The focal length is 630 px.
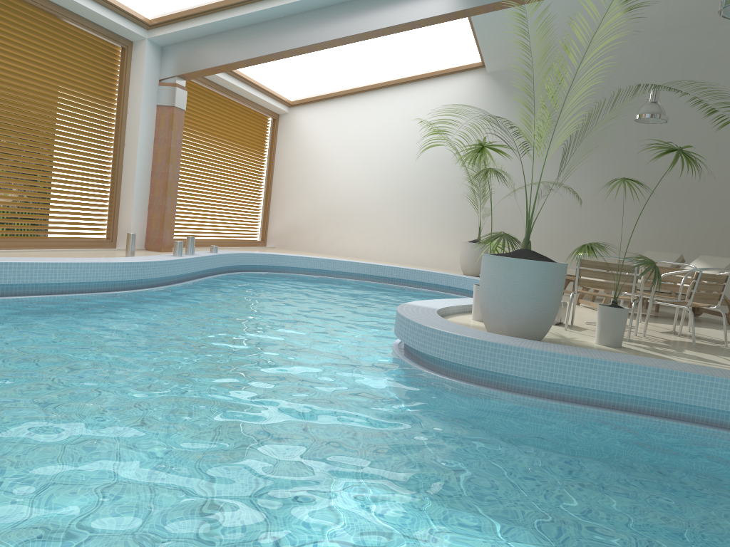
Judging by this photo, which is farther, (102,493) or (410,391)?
(410,391)

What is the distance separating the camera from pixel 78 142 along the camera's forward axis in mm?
8678

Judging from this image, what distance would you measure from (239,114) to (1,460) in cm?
1137

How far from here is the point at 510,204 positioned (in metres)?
13.0

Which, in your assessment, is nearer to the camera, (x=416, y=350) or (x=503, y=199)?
(x=416, y=350)

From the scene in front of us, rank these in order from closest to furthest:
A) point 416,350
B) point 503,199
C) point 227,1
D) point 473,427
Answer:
1. point 473,427
2. point 416,350
3. point 227,1
4. point 503,199

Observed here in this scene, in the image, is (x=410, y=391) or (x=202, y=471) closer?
(x=202, y=471)

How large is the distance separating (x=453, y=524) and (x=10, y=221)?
737 centimetres

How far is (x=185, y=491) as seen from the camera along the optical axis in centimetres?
228

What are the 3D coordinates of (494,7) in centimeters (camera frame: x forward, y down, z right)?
(829, -349, 170)

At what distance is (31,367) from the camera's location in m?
3.62

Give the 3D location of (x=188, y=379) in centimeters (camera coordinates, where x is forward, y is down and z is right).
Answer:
(375, 63, -105)

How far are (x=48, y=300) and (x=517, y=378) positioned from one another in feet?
14.0

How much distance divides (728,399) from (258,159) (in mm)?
11719

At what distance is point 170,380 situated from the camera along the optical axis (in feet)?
12.1

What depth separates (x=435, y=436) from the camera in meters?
3.21

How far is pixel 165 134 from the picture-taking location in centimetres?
948

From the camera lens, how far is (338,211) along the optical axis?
552 inches

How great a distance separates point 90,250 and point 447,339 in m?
5.88

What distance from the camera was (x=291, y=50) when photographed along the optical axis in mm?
8925

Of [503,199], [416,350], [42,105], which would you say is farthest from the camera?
[503,199]

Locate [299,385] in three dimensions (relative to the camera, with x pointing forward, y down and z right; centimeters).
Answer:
(388, 69, -40)

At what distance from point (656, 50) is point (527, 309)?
32.2ft
